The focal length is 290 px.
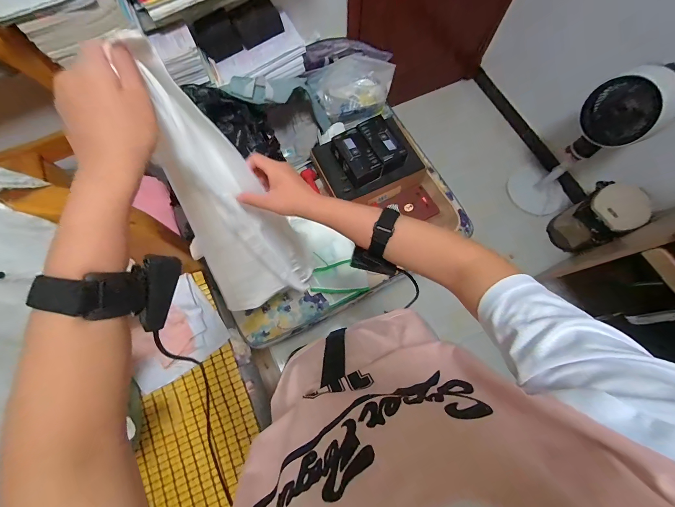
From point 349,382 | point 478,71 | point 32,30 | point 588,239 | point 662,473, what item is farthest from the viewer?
point 478,71

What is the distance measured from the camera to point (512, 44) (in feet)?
4.39

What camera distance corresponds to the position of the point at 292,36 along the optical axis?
2.938 feet

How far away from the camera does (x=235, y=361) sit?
87.3 centimetres

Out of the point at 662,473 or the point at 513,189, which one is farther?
the point at 513,189

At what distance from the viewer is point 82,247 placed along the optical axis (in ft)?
0.70

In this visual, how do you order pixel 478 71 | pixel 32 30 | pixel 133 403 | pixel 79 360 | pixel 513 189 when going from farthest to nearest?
pixel 478 71 > pixel 513 189 > pixel 133 403 > pixel 32 30 > pixel 79 360

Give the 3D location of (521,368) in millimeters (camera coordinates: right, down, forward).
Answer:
(157, 99, 245)

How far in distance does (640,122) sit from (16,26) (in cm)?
170.4

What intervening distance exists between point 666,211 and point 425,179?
96.2 cm

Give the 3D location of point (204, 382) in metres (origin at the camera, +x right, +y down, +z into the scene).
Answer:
(-0.408, 0.395, 0.878)

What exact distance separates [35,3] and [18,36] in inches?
3.26

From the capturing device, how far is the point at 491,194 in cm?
154.1

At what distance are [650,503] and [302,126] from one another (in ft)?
3.65

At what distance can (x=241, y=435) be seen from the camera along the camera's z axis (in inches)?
32.62

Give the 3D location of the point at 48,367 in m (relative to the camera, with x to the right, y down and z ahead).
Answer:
(-0.201, 0.079, 0.199)

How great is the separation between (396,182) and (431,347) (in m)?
0.76

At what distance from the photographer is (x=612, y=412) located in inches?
7.10

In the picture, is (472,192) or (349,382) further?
(472,192)

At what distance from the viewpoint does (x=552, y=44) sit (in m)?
1.14

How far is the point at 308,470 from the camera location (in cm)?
24.7

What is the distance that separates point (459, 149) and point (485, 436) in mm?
1602

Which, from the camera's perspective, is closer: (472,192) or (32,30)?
(32,30)
